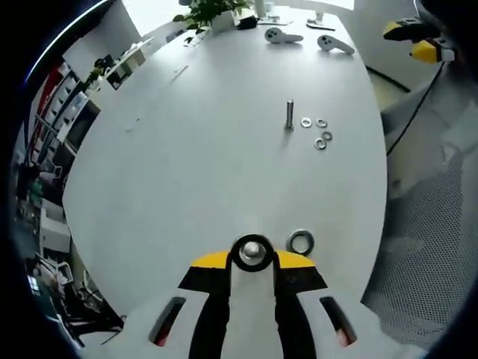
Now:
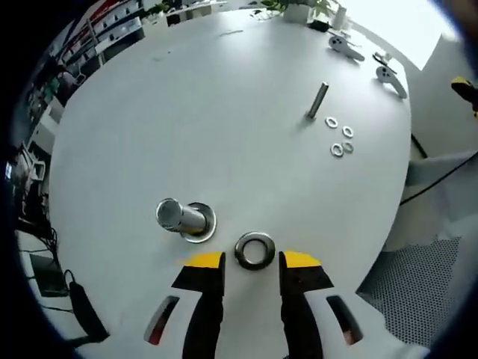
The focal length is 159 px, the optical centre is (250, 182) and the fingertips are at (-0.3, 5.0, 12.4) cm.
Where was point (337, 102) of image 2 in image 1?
[302, 102]
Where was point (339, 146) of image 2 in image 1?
[320, 139]
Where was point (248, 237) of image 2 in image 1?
[293, 234]
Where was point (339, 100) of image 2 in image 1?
[302, 97]
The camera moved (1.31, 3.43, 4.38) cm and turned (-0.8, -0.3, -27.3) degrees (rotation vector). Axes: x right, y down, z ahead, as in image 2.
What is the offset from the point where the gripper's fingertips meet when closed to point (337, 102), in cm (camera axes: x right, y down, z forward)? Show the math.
Match in image 1: (302, 102)
Lens distortion: too large to triangulate
Depth ≈ 20.8 cm
Right of the camera ≈ 14.3 cm
Down from the camera ≈ -13.1 cm
Offset = (right, down, depth) - fingertips = (14.3, -13.1, 20.8) - (-0.3, 5.0, 12.4) = (14.6, -18.1, 8.4) cm
Between the fingers? no
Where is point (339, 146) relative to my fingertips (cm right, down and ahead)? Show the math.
Match in image 1: (320, 139)
Lens distortion: too large to triangulate
Depth ≈ 17.6 cm
Right of the camera ≈ 11.4 cm
Down from the camera ≈ -4.7 cm
Offset = (right, down, depth) - fingertips = (11.4, -4.7, 17.6) - (-0.3, 5.0, 12.4) = (11.7, -9.7, 5.2) cm
Between the fingers? no
